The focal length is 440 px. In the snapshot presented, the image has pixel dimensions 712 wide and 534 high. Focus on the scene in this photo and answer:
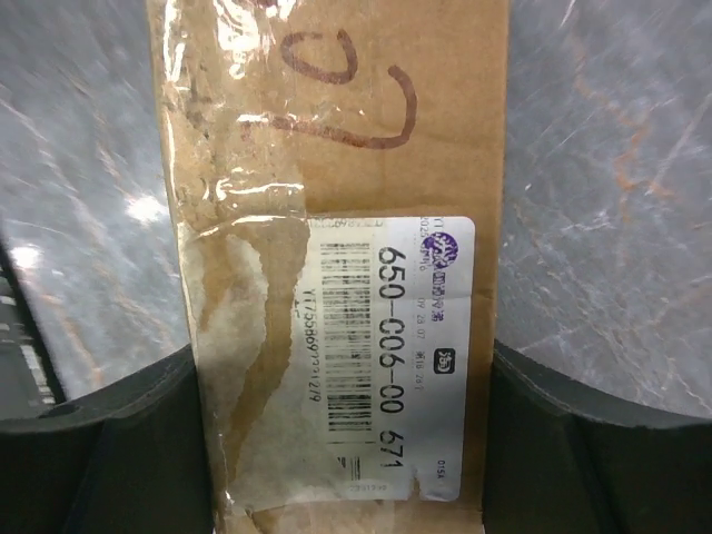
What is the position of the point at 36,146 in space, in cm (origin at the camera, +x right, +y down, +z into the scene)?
(-15.7, -6.0, 21.2)

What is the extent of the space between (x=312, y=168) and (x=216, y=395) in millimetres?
56

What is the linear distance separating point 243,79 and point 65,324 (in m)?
0.193

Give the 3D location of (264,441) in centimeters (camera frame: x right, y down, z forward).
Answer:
(-2.1, 4.0, 10.1)

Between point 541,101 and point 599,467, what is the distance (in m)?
0.184

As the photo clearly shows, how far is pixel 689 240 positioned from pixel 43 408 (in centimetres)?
33.3

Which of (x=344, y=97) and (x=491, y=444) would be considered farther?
(x=491, y=444)

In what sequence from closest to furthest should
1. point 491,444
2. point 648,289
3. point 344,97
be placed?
point 344,97
point 491,444
point 648,289

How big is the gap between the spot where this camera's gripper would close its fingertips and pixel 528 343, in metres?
0.110

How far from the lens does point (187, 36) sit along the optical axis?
8.6cm

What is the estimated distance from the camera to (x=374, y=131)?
0.089 m

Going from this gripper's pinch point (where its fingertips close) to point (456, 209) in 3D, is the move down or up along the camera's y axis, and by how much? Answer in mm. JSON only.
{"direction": "up", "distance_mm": 33}

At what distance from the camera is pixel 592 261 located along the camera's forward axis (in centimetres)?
20.9

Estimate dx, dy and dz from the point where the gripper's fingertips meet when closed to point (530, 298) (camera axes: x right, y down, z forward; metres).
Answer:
(0.088, -0.006, 0.062)

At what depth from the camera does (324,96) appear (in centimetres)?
8.7

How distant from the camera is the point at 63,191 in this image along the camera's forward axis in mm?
214

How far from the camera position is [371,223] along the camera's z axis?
9.2 centimetres

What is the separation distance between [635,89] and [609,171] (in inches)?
1.56

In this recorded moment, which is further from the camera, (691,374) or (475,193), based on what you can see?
(691,374)

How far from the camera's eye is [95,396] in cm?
8.3

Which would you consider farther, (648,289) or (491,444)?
(648,289)

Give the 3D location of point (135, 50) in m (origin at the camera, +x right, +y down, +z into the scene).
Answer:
(-0.105, -0.105, 0.207)

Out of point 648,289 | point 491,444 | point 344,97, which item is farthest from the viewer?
point 648,289

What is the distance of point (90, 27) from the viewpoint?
0.678 feet

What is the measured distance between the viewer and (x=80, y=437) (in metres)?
0.062

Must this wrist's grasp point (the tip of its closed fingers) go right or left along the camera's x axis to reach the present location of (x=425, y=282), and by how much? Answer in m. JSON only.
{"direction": "right", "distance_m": 0.017}

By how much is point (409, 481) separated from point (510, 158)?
0.517 ft
